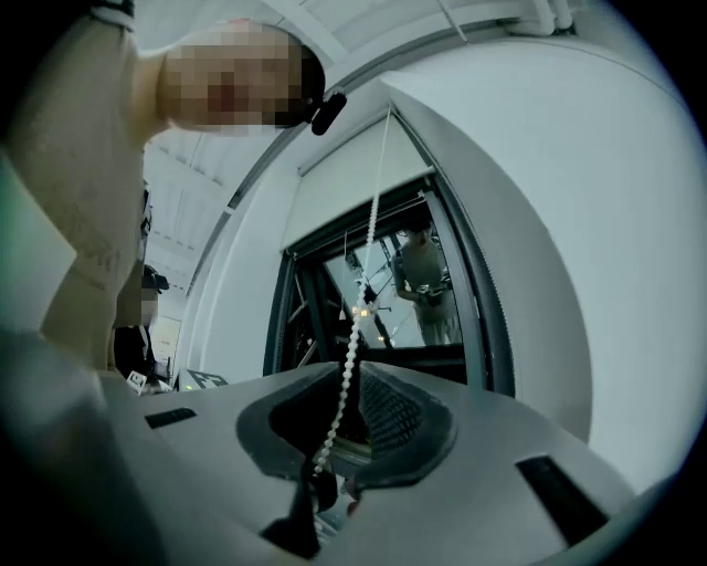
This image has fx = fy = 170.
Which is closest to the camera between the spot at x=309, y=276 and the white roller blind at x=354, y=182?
white roller blind at x=354, y=182
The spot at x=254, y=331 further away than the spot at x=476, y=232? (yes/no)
yes
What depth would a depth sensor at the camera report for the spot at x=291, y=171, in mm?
1023
